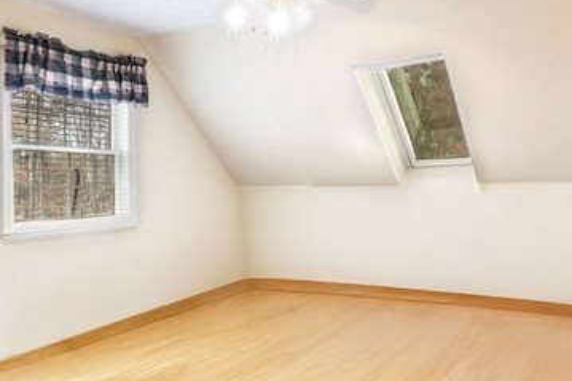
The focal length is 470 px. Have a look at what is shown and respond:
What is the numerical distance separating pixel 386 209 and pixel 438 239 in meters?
0.63

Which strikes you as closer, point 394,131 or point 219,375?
point 219,375

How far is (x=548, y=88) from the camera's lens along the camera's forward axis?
10.2ft

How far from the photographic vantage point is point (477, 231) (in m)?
4.09

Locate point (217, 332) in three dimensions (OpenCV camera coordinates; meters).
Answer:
(-0.53, 1.16, 4.01)

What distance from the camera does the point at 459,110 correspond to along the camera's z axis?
3634 mm

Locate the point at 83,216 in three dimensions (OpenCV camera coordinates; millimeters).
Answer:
(-1583, 205, 4141)

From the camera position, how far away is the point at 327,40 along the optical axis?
3684 mm

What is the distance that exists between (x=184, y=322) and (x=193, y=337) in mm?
485

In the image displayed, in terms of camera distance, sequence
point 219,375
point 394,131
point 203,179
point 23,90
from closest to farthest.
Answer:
point 219,375 < point 23,90 < point 394,131 < point 203,179

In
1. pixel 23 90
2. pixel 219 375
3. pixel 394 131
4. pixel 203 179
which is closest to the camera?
pixel 219 375

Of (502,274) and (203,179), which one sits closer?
(502,274)

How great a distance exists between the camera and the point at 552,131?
3341 mm

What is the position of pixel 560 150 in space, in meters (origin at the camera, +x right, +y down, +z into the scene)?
(2.19, -0.32, 3.43)

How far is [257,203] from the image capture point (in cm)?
557

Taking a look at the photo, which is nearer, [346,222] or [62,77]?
[62,77]

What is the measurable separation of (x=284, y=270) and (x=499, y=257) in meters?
2.44

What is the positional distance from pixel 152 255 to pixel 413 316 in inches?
95.7

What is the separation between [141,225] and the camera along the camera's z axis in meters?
4.47

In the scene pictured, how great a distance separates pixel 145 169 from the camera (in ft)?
14.9

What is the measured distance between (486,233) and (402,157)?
1087mm

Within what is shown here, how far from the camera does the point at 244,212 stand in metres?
5.65

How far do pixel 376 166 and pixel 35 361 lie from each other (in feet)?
10.1
